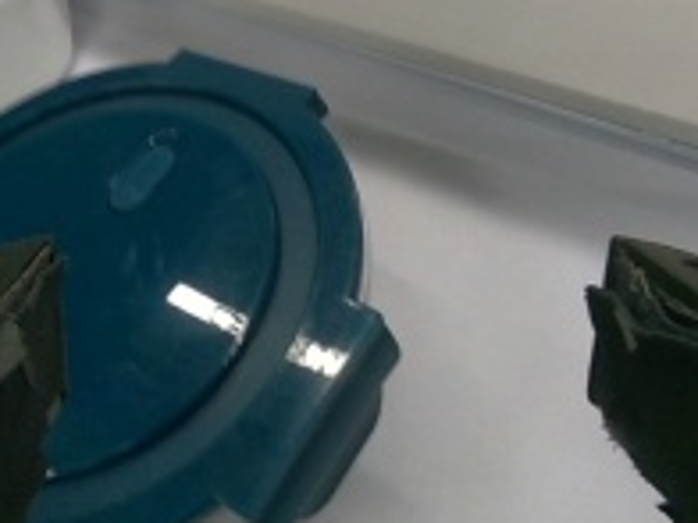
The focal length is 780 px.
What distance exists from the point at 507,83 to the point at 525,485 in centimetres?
13.6

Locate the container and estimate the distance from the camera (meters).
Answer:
[115,297], 0.178 meters

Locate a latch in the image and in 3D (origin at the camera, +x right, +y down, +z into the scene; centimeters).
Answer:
(318, 432), at (-0.7, 3.4, 15.6)

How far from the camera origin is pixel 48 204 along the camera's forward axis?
200mm

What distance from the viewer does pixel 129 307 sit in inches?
6.92

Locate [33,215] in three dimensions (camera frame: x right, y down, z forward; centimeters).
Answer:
(-8.5, -1.2, 19.9)

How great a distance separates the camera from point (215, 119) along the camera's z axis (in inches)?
8.15

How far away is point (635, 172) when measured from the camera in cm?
25.5

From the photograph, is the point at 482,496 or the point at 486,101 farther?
the point at 486,101

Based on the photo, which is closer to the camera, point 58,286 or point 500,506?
point 58,286

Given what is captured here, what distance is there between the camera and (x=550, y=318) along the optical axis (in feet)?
0.765

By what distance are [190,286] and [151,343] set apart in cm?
1.6

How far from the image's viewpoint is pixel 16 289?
8.4cm

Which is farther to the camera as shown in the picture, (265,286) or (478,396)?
(478,396)

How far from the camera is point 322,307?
168mm

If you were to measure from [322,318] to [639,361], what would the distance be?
86 mm

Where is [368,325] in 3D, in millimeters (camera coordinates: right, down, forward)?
(4, 13, 164)

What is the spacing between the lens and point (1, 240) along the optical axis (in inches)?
7.76
